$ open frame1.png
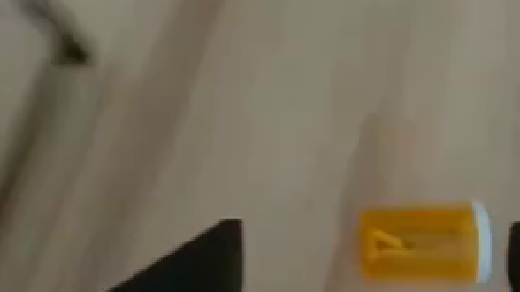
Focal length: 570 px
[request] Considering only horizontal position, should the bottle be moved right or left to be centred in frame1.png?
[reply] left
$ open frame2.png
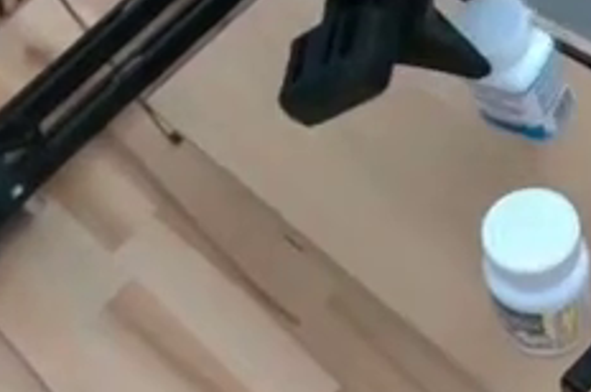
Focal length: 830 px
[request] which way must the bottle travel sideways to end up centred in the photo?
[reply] left
